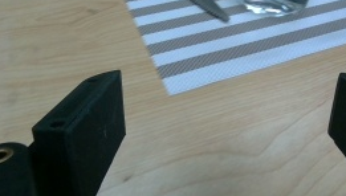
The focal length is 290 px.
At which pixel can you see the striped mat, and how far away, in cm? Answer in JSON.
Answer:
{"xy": [318, 22], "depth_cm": 21.7}

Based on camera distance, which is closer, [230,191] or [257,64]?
[230,191]

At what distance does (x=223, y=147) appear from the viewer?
5.99 inches

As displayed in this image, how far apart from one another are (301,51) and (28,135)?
7.05 inches

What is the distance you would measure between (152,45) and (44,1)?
0.11m

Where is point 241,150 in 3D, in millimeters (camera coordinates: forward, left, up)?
(151, -37, -27)

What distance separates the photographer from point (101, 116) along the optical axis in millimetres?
84

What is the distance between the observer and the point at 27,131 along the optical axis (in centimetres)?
16.3

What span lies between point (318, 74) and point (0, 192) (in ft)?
0.60

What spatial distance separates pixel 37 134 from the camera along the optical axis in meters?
0.07

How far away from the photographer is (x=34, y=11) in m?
0.23

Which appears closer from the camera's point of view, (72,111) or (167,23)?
(72,111)

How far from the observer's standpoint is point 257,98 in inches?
6.74

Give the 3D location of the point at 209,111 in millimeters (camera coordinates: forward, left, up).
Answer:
(166, -22, -8)

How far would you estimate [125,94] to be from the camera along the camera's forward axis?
0.18m

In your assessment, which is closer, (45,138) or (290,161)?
(45,138)

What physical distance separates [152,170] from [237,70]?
3.33 inches

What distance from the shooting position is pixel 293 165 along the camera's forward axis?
14.4cm
